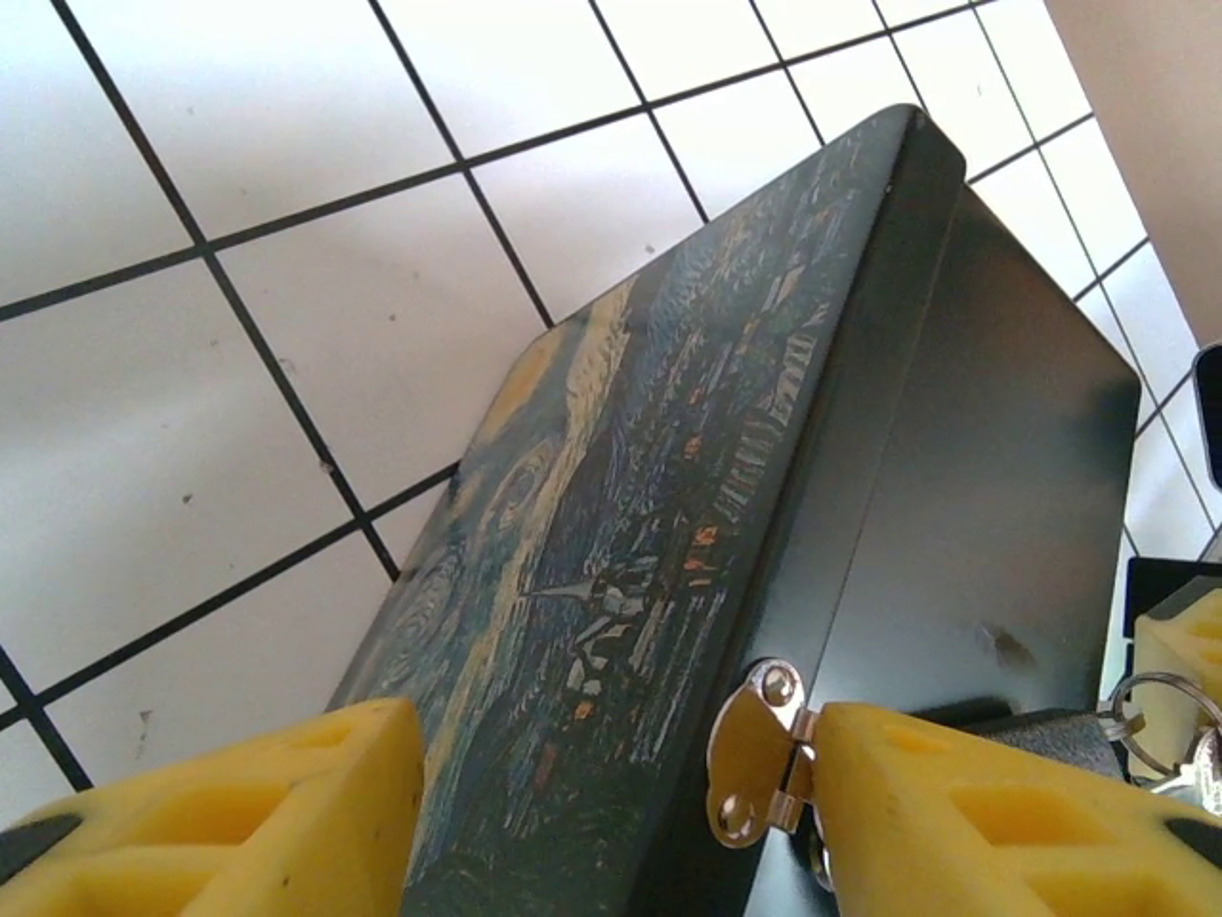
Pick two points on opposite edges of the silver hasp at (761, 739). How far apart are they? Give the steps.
Actual size ~ 2.3 cm
Edges: (754, 843), (767, 660)
Apparent size = sqrt((767 - 754)**2 + (843 - 660)**2) = 183 px
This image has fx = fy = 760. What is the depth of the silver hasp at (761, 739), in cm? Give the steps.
Distance = focal length * actual size / apparent size = 760 * 2.3 / 183 = 9.6 cm
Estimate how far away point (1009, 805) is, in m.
0.071
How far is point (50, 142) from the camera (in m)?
0.223
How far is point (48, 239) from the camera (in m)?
0.219
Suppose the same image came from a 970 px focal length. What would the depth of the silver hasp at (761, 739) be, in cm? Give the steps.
Distance = focal length * actual size / apparent size = 970 * 2.3 / 183 = 12.2 cm
